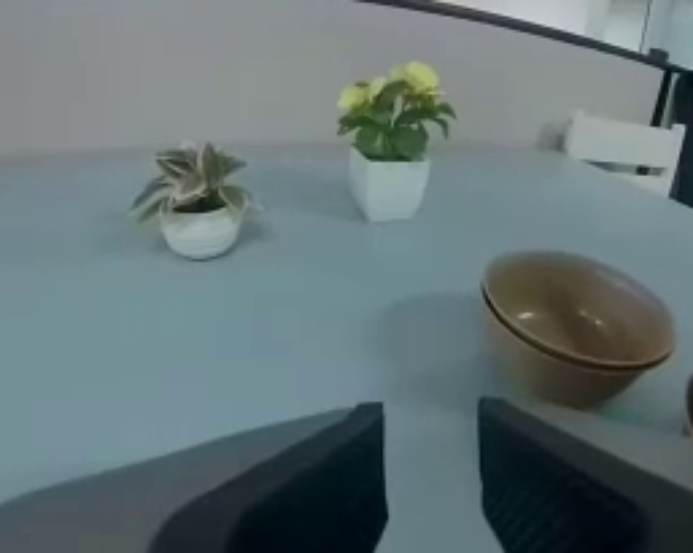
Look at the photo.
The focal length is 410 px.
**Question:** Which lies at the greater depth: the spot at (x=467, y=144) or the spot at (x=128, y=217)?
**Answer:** It's the spot at (x=467, y=144).

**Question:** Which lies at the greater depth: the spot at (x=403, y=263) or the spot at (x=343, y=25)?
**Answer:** It's the spot at (x=343, y=25).

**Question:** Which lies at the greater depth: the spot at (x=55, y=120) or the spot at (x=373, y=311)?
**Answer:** It's the spot at (x=55, y=120).

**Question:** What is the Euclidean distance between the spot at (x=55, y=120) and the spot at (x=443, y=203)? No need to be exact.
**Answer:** Close to 22 inches.

